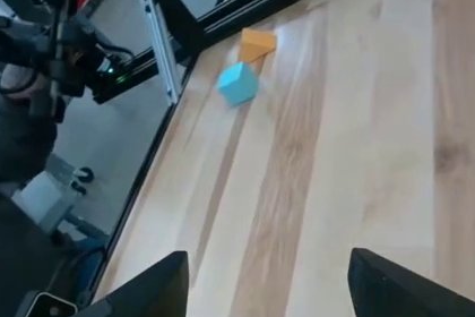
Operator: In this image, how far are the gripper's fingertips from the light blue block near (239, 80)?
Options: 316 millimeters | 179 millimeters
Robot: 316 millimeters
